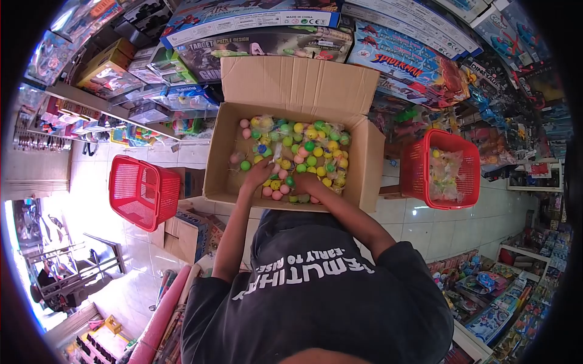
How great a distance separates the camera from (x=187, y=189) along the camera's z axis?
83.9 cm

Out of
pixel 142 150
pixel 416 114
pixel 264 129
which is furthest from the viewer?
pixel 142 150

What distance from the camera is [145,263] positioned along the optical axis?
56.18 inches

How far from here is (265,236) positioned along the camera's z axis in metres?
0.471

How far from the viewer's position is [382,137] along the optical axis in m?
0.592

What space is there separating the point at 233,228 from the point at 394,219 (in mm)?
1386

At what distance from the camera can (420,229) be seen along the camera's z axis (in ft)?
4.625

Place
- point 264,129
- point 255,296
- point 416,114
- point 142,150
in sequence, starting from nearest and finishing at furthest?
point 255,296
point 264,129
point 416,114
point 142,150

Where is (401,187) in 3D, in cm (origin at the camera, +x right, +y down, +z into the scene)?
(50.5, 2.0, 76.0)

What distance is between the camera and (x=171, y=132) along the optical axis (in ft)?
4.215

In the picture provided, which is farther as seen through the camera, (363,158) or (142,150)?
(142,150)

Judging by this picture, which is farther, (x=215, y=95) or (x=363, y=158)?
(x=215, y=95)

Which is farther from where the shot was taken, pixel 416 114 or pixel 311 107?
pixel 416 114

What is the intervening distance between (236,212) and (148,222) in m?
0.569

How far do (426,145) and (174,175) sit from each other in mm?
1078

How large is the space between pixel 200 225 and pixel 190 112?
780 mm

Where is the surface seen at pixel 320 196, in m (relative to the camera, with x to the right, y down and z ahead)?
(0.079, 0.038, 0.519)

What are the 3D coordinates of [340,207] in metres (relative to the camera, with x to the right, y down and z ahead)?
(0.124, 0.065, 0.469)

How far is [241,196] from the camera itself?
1.576ft

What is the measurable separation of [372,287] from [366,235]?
210mm

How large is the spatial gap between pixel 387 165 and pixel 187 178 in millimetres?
1444

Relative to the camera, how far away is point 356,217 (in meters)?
0.433

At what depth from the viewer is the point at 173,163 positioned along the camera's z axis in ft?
4.548
